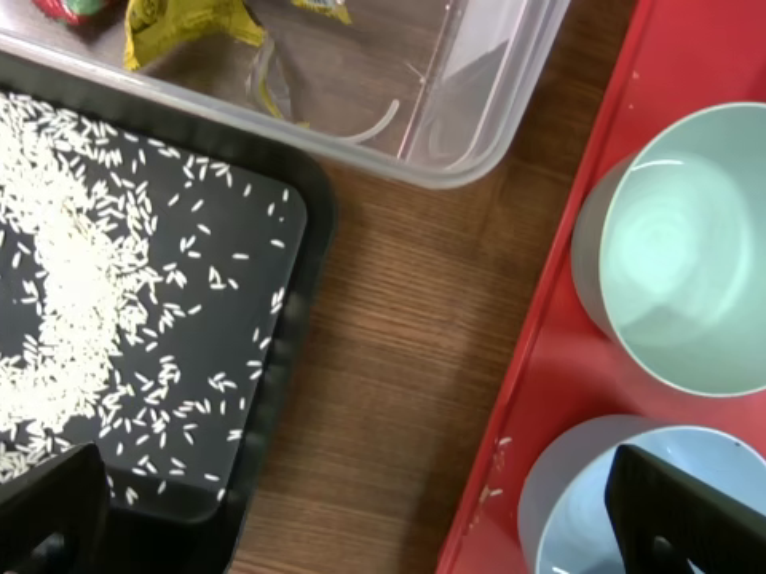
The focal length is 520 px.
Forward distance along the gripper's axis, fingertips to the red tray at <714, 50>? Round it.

About 20 cm along the axis.

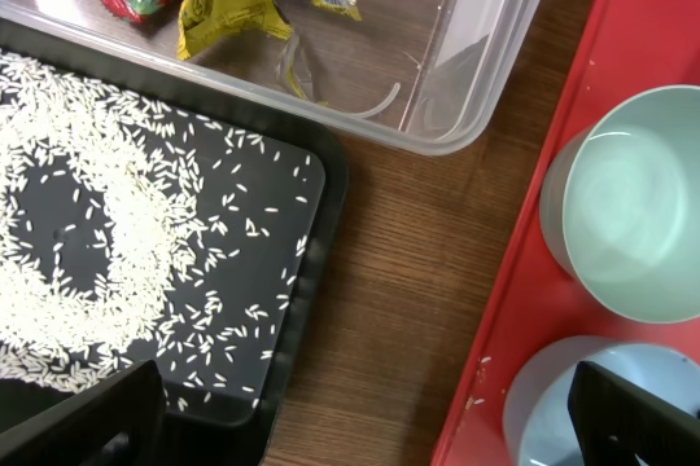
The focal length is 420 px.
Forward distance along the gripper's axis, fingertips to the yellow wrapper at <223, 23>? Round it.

About 14 cm along the axis.

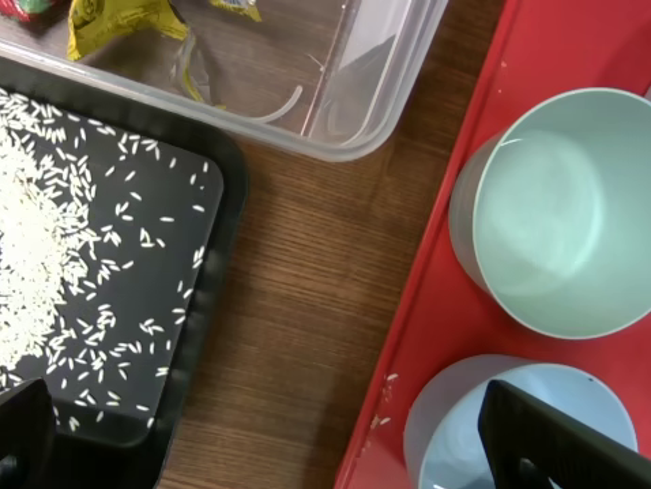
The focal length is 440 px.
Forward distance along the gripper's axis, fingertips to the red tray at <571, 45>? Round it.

About 20 cm along the axis.

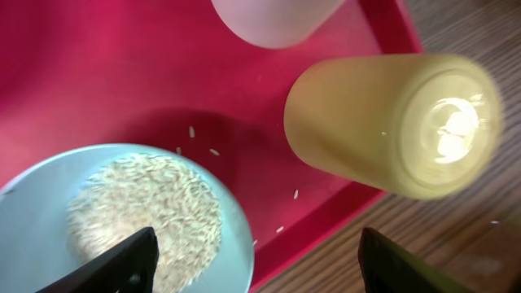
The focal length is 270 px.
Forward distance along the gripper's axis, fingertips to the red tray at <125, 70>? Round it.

About 8 cm along the axis.

